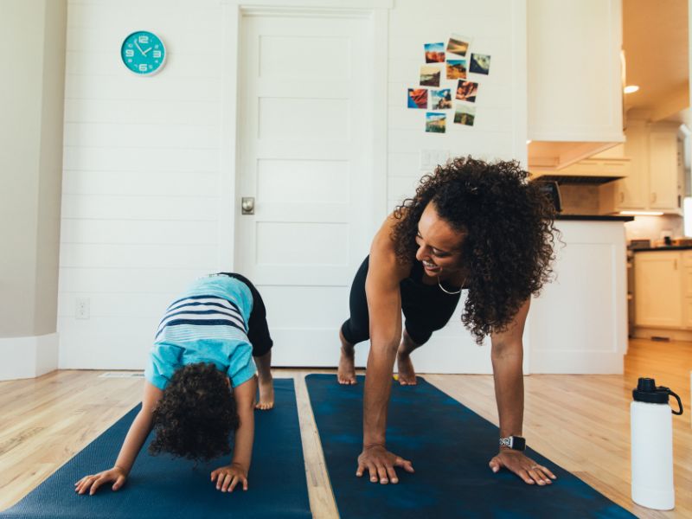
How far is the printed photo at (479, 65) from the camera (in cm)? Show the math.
Edge pixels: (469, 62), (490, 65)
Physical size ≈ 12.6 cm
Size in the image = √((490 − 469)² + (65 − 62)²) = 21 px
Focal length ≈ 520 px
Depth = focal length × physical size / size in the image = 520 × 12.6 / 21 = 312.0 cm
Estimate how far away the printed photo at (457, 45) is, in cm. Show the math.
Edge pixels: (447, 43), (469, 49)
Physical size ≈ 13.6 cm
Size in the image = √((469 − 447)² + (49 − 43)²) = 23 px
Depth = focal length × physical size / size in the image = 520 × 13.6 / 23 = 307.5 cm
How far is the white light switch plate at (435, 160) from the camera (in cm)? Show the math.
Edge pixels: (420, 157), (450, 157)
Physical size ≈ 17.6 cm
Size in the image = 450 − 420 = 30 px
Depth = focal length × physical size / size in the image = 520 × 17.6 / 30 = 305.1 cm
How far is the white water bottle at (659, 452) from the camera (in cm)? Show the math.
Edge pixels: (654, 380), (643, 507)
Physical size ≈ 29.2 cm
Size in the image = √((654 − 643)² + (507 − 380)²) = 127 px
Depth = focal length × physical size / size in the image = 520 × 29.2 / 127 = 119.6 cm
